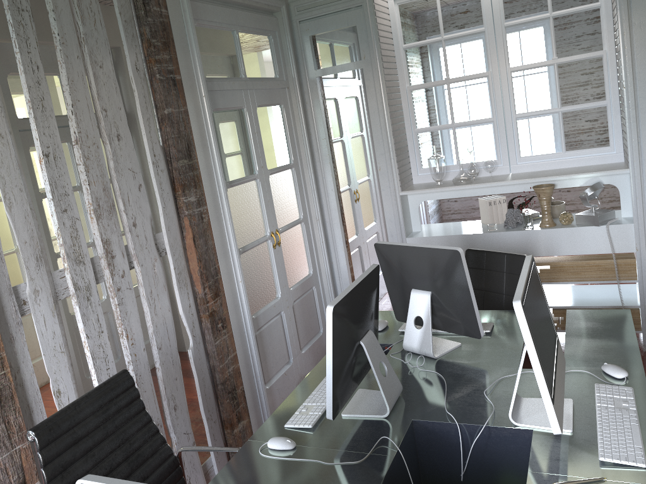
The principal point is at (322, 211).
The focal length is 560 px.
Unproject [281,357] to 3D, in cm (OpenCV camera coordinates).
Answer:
(-28, 98, 374)

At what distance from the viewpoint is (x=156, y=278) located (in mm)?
2716

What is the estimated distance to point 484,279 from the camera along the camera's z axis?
3241 millimetres

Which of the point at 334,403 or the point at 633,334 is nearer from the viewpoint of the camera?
the point at 334,403

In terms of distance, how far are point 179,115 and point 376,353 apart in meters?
1.63

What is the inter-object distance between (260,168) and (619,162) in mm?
2407

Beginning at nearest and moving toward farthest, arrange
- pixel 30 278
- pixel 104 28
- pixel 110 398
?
1. pixel 110 398
2. pixel 30 278
3. pixel 104 28

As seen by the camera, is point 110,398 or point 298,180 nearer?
point 110,398

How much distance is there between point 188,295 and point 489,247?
2124 mm

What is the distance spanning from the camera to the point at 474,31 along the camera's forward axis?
13.0 feet

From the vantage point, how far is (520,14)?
3.84 meters

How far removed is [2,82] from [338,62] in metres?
2.26

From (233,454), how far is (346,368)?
156 cm

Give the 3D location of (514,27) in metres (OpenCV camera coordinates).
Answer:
(1.33, -1.27, 3.87)

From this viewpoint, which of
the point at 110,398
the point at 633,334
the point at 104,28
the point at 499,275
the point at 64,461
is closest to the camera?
the point at 64,461

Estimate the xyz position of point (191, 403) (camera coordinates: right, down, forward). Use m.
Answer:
(-0.94, 1.37, 3.98)

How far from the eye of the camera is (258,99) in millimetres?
3724

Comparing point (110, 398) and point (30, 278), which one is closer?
point (110, 398)

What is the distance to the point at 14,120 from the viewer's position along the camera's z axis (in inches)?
144

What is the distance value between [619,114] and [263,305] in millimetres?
2665

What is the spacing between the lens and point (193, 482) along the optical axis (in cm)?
284

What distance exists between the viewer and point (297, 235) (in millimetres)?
4086

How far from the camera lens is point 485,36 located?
3.96m
